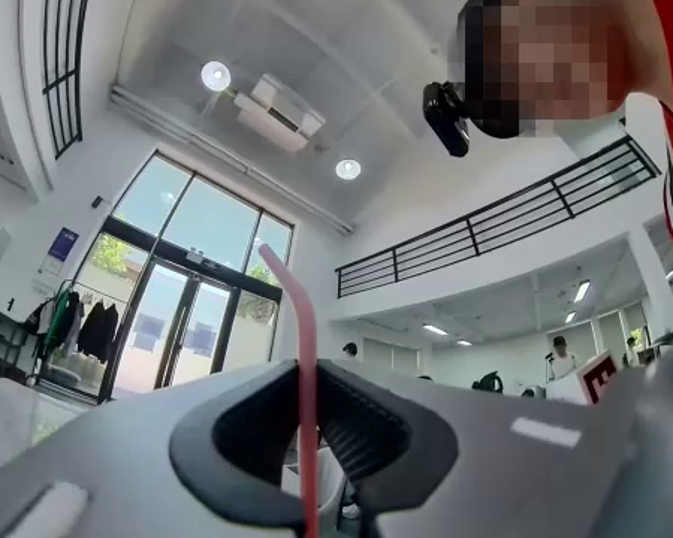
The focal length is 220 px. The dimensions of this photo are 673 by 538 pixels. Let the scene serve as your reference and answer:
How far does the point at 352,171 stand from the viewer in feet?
14.533

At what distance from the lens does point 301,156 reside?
15.835 feet

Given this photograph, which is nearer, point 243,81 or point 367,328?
point 243,81

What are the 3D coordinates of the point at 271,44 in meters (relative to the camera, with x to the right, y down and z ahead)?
(-1.030, -3.960, 2.779)

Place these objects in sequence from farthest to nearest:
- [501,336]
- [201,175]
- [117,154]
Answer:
[501,336] → [201,175] → [117,154]

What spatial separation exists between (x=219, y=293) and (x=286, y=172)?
3.062m

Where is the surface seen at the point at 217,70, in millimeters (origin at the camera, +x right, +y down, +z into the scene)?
(-1807, -3149, 2508)

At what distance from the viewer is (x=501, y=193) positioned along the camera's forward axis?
10.870 ft

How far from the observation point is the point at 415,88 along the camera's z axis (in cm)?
376.1

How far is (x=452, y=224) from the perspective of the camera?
150.12 inches

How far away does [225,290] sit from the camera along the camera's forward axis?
375.3cm

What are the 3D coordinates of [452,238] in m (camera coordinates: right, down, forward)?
(2.049, -0.516, 3.798)

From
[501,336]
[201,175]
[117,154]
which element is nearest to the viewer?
[117,154]

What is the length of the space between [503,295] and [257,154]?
5.644 meters

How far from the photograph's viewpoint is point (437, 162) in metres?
4.556

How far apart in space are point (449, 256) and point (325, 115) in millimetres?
3708

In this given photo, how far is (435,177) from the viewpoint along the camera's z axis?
14.676 feet

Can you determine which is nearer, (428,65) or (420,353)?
(428,65)

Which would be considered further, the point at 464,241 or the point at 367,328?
the point at 367,328

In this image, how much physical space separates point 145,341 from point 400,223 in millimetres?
5147

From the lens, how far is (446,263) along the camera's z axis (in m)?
3.778

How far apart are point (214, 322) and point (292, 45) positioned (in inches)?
201.62

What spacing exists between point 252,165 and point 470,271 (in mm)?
4345
